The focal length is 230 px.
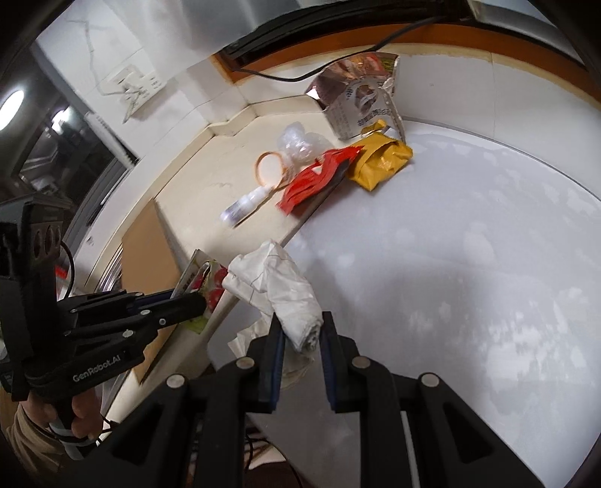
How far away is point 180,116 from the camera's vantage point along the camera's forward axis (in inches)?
20.12

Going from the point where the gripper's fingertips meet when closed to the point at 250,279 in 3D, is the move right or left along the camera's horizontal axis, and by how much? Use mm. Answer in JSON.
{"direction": "left", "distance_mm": 29}

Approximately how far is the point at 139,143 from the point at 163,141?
7.7 cm

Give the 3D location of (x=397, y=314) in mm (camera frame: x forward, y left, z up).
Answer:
(154, -71, -42)

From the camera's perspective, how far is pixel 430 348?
13.1 cm

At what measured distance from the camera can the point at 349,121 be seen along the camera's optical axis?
0.825ft

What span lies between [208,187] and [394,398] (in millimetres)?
438

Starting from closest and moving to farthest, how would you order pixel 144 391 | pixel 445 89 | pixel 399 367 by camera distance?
pixel 399 367, pixel 445 89, pixel 144 391

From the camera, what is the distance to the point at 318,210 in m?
0.241

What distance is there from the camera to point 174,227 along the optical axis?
0.382 metres

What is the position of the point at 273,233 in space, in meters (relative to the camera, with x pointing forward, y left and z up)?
(0.249, 0.030, 0.026)

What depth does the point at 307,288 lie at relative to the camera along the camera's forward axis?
11.7cm

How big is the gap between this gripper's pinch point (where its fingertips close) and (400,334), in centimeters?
7.4

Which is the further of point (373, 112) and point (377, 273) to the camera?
point (373, 112)

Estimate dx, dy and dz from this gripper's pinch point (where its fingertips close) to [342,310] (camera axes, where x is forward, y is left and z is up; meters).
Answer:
(0.046, -0.031, -0.005)

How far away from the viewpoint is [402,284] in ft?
0.537

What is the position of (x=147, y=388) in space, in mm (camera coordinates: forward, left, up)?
(213, 200, -171)

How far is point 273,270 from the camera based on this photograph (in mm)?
119

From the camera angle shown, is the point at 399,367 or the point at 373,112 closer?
the point at 399,367

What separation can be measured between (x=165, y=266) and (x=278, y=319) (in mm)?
278

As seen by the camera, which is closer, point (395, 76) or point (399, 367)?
point (399, 367)

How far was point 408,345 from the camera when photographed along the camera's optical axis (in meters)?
0.139

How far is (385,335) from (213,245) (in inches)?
9.31

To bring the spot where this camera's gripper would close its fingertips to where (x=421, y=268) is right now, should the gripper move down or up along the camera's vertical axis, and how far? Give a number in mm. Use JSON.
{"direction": "up", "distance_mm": 28}

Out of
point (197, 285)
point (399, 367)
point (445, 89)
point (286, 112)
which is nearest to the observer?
point (399, 367)

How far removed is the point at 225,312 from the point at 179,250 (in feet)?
0.524

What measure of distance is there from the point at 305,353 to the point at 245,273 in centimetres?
5.5
